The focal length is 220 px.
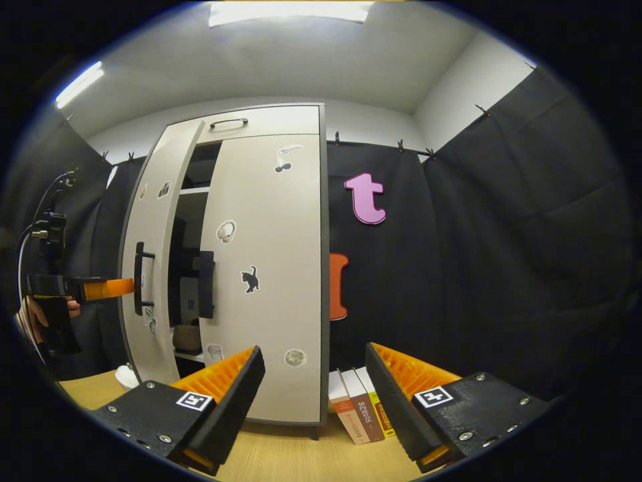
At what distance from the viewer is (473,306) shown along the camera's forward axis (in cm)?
64.9

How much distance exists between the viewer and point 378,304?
79.7 centimetres

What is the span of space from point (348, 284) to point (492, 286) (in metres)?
0.583

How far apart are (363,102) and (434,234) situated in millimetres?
1883

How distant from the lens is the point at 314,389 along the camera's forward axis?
0.924 feet

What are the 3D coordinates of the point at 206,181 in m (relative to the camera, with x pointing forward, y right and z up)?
(0.663, -0.412, 0.249)

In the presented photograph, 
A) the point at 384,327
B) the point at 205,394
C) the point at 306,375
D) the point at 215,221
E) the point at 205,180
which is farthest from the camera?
the point at 384,327

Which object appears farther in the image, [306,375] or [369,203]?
[369,203]

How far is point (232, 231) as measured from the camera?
35.7 centimetres

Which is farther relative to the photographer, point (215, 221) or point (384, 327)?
point (384, 327)

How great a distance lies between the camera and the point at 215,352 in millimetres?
293

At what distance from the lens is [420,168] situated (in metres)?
0.963

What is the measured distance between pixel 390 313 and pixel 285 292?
61.8 cm

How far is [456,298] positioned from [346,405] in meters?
0.711

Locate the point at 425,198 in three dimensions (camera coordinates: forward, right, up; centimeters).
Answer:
(91.4, 50.1, 23.2)

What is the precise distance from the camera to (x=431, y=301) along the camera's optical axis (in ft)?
2.596

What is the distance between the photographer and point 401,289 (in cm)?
81.0

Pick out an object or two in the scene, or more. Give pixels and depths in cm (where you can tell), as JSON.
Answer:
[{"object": "brown shoe", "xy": [188, 337]}, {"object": "pale shoe cabinet", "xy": [271, 282], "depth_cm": 33.5}]
